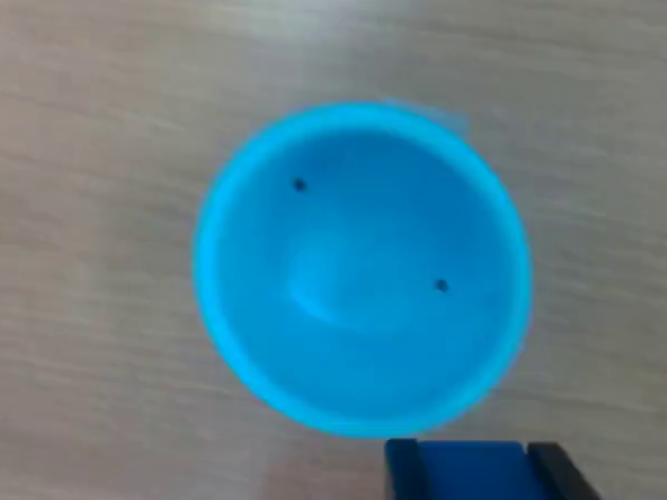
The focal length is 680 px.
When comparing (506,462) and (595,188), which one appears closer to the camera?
(506,462)

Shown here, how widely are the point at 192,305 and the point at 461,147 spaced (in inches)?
5.79

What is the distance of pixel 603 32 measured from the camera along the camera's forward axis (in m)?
0.245

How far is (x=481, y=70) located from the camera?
253mm

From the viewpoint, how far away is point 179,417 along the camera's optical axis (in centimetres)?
30.2

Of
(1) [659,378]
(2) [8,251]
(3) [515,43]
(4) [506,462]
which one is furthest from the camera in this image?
(2) [8,251]

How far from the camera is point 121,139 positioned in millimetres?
276

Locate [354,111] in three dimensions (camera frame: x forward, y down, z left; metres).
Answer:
(0.190, -0.039, -0.006)

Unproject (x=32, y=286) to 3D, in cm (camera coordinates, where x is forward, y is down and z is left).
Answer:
(29.5, 1.6, 12.9)

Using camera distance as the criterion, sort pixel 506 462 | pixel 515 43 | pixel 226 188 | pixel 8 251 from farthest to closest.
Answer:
pixel 8 251 > pixel 515 43 > pixel 226 188 > pixel 506 462

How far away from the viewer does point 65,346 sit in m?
0.300

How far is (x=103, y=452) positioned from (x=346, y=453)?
110mm

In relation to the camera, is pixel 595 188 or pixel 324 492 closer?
pixel 595 188

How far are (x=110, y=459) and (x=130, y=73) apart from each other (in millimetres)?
170

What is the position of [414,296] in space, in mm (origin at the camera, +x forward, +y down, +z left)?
(271, 18, -32)

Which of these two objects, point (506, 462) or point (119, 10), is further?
point (119, 10)

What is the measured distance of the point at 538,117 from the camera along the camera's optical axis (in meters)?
0.254

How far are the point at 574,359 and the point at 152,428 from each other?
183mm

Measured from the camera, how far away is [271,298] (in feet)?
0.854

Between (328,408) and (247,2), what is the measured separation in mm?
152

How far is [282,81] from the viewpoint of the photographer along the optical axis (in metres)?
0.263

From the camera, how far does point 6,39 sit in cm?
27.2

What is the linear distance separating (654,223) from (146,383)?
218mm
